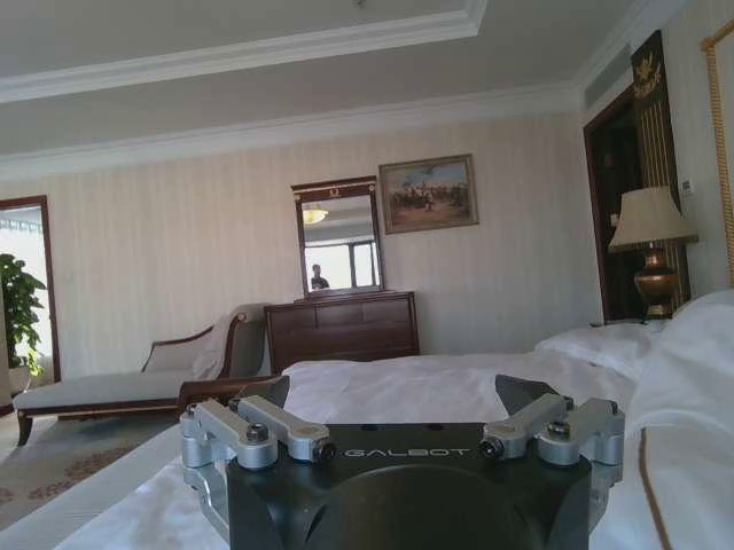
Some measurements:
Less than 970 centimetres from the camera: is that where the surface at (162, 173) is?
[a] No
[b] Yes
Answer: b
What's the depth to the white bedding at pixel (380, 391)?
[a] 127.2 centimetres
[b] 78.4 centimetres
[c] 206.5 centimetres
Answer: a
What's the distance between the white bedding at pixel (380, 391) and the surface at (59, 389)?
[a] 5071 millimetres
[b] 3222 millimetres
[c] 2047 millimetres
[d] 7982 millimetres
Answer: b
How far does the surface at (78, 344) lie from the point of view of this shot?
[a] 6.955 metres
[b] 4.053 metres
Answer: b
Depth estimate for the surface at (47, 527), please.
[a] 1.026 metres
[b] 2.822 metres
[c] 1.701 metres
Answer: a
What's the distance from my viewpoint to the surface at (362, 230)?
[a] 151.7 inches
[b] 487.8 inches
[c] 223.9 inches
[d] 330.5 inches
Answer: a
